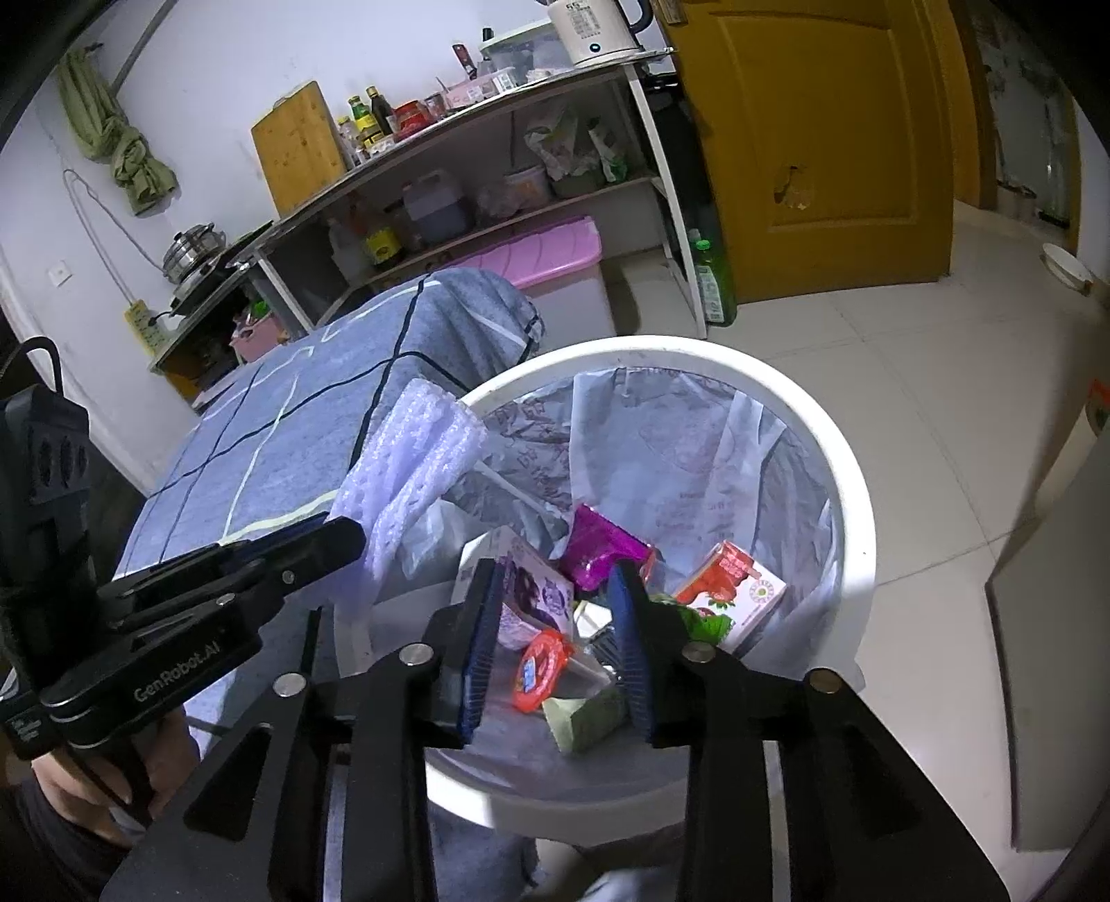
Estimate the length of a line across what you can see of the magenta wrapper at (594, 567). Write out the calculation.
Real size ≈ 5.4 cm
Edge pixels: (578, 594), (620, 527)
Size in the image = √((620 − 578)² + (594 − 527)²) = 79 px
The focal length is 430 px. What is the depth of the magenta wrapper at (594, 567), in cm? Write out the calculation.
Depth = focal length × real size ÷ size in the image = 430 × 5.4 ÷ 79 = 29.4 cm
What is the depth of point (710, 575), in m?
0.232
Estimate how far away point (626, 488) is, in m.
0.290
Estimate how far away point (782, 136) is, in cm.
67.7
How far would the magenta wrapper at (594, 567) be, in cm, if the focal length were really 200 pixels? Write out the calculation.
Depth = focal length × real size ÷ size in the image = 200 × 5.4 ÷ 79 = 13.7 cm
